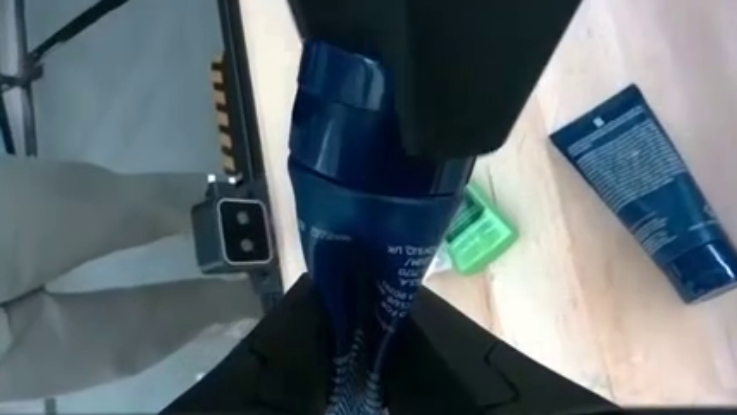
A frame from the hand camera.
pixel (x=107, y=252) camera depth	102.9 cm
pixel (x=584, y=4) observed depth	30.1 cm
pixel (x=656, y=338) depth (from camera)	27.6 cm
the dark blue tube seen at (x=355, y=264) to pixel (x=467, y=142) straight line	2.6 cm
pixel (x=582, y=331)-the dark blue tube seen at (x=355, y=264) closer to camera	The dark blue tube seen at (x=355, y=264)
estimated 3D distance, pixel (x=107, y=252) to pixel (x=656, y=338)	98.6 cm
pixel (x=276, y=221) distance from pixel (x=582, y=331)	20.2 cm
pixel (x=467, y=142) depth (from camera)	6.5 cm
